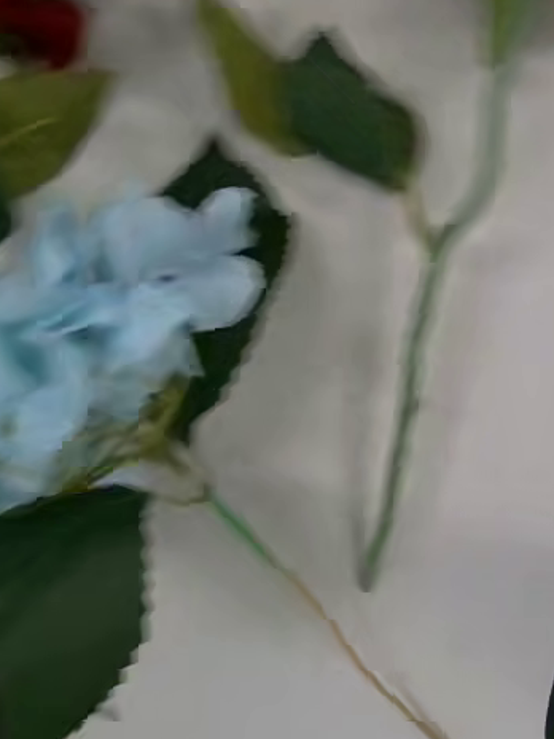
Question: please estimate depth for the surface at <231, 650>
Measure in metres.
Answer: 0.318 m

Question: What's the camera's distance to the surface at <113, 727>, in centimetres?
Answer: 36.5 cm

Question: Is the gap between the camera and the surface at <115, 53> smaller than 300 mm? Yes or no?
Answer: yes

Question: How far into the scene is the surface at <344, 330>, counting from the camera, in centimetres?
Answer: 24.0 cm

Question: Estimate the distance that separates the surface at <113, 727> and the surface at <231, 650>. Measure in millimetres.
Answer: 110 mm

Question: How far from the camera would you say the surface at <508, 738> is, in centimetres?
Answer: 29.6 cm

